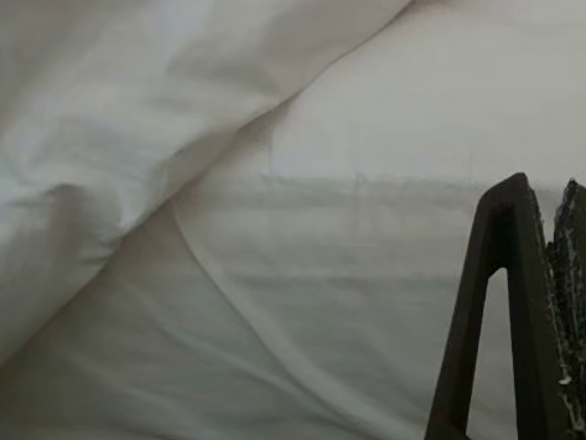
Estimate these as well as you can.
<question>Tell me how far into the scene the point at 92,25 sits, measured from the camera. In cm, please.</question>
<answer>around 47.2 centimetres</answer>
<question>The point at 347,68 is how far from the point at 347,419 (cm)?</question>
<answer>around 21.7 centimetres</answer>
<question>For this image, determine the depth of the point at 128,8. In cm, please.</question>
<answer>around 47.7 centimetres</answer>
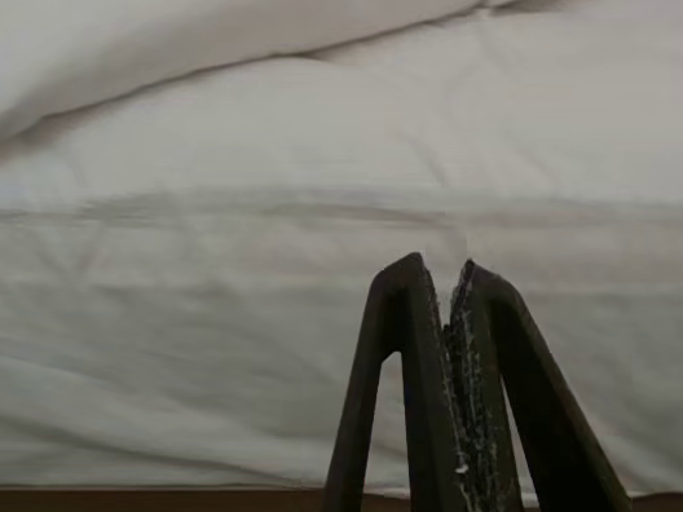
<question>Tell me how far into the scene the point at 65,502 sits, measured from the camera. In cm, please.</question>
<answer>around 73.5 centimetres</answer>
<question>The point at 65,502 is how far from the point at 225,239 (cm)?</question>
<answer>around 36.1 centimetres</answer>
<question>For this image, determine the depth of the point at 225,239. In cm, please.</question>
<answer>around 51.1 centimetres</answer>
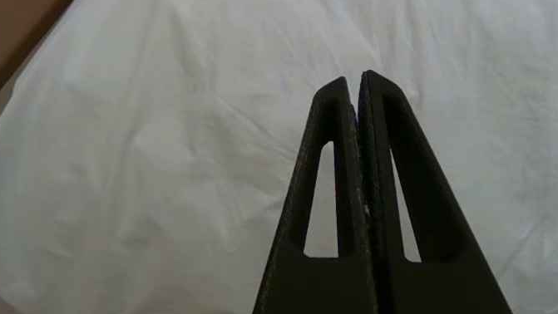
<question>Tell me how far into the scene the point at 273,153 sits, measured from the camera. In cm, please.</question>
<answer>around 45.5 centimetres</answer>
<question>The point at 273,153 is how far from the point at 183,161 (cm)?</question>
<answer>around 8.1 centimetres</answer>
<question>For this image, determine the depth of the point at 153,241. In cm, please.</question>
<answer>around 52.2 centimetres</answer>
